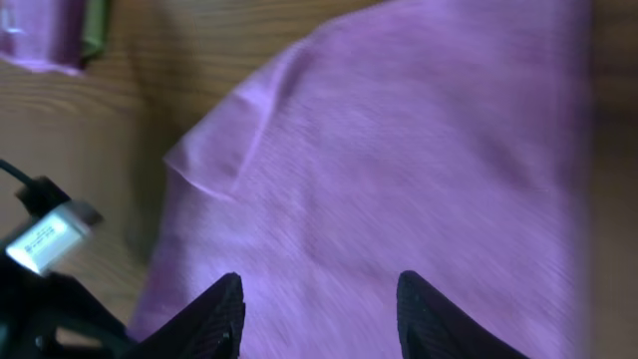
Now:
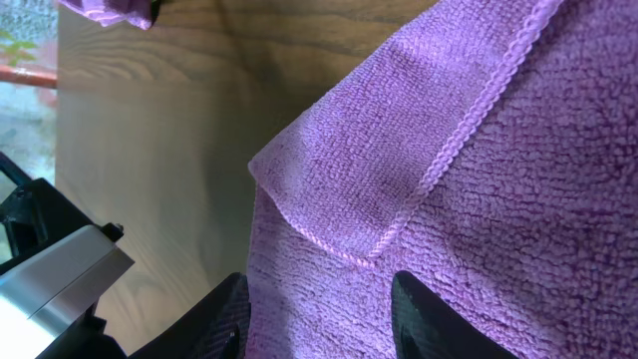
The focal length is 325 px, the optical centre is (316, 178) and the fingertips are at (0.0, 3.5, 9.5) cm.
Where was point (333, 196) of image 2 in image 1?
[212, 165]
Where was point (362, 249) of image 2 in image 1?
[227, 189]
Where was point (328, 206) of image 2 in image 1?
[210, 170]
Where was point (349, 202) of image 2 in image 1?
[220, 167]
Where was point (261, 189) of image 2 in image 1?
[172, 170]
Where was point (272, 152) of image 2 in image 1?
[178, 149]
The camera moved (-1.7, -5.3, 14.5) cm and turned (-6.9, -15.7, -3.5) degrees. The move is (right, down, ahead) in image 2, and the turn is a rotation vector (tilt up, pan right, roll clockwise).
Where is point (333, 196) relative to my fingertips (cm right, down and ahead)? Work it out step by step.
Match in image 1: (212, 165)
Lens distortion: small
Corrected for the turn = (212, 165) rotated by (6.9, 15.7, 3.5) degrees = (306, 123)
Disparity in y = 123 - 196 = -73 px
Pixels from centre = 123 - 178 = -55 px
Depth = (focal length × move down - pixels from centre × move ahead) / disparity = (325 × (-5.3) - (-55) × 14.5) / (-73) = (-1722.5 - (-797.5)) / (-73) = -925 / (-73) = 12.7 cm
Right of the camera = (x - centre x) × depth / focal length = (333 - 316) × 12.7 / 325 = 0.7 cm
Down from the camera = (y - centre y) × depth / focal length = (196 - 178) × 12.7 / 325 = 0.7 cm
From the fingertips = (right, down, depth) - fingertips = (0.7, 0.7, 12.7) - (0.0, 3.5, 9.5) = (0.7, -2.8, 3.2) cm
If I closed now, would that point be between the fingertips? no
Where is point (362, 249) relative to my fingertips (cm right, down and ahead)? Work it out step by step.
Match in image 1: (227, 189)
Lens distortion: small
Corrected for the turn = (227, 189) rotated by (6.9, 15.7, 3.5) degrees = (319, 147)
Disparity in y = 147 - 249 = -102 px
Pixels from centre = 147 - 178 = -31 px
Depth = (focal length × move down - pixels from centre × move ahead) / disparity = (325 × (-5.3) - (-31) × 14.5) / (-102) = (-1722.5 - (-449.5)) / (-102) = -1273 / (-102) = 12.5 cm
Right of the camera = (x - centre x) × depth / focal length = (362 - 316) × 12.5 / 325 = 1.8 cm
Down from the camera = (y - centre y) × depth / focal length = (249 - 178) × 12.5 / 325 = 2.7 cm
From the fingertips = (right, down, depth) - fingertips = (1.8, 2.7, 12.5) - (0.0, 3.5, 9.5) = (1.8, -0.8, 3.0) cm
If I closed now, would that point be between the fingertips? no
